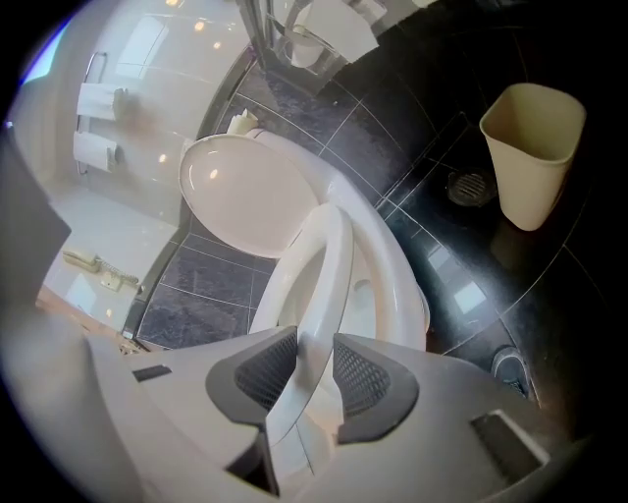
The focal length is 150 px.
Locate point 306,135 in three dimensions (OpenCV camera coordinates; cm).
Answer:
(-3.5, -47.1, 48.7)

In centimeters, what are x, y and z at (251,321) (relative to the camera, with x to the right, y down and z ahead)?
(-28.1, 29.1, 59.5)

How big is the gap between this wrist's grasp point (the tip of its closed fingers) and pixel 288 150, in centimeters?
42.5

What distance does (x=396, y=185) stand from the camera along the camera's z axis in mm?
678

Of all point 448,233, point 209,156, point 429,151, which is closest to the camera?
point 209,156

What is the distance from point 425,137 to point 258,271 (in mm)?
1132

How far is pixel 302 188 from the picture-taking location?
0.38 m

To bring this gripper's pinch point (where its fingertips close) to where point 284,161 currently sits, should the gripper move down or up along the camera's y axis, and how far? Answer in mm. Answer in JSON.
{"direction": "up", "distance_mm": 295}

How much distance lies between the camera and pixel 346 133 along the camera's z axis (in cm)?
49.8

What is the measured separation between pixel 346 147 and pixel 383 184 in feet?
0.88

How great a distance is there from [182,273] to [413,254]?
97.6 centimetres

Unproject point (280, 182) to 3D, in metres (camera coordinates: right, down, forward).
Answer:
(-0.097, -0.200, 0.375)

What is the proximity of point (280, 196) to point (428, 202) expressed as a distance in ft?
1.96

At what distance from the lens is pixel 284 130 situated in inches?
18.13

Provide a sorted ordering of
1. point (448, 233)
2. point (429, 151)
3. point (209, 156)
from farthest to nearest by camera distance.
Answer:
point (429, 151), point (448, 233), point (209, 156)

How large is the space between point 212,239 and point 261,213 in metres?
0.51

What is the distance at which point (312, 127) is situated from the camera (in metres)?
0.47

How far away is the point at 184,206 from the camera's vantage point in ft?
1.87

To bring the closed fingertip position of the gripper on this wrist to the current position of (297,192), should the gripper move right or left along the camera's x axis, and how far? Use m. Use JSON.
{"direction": "left", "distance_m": 0.042}

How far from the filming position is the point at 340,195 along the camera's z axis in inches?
14.50

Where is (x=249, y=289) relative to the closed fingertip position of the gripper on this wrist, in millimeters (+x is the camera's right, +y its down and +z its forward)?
(-323, 116, 595)

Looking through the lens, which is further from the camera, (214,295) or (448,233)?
(214,295)

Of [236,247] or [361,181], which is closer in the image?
[236,247]

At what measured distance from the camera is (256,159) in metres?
0.34

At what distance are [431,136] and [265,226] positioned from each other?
891mm

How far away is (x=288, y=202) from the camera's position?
0.41 m
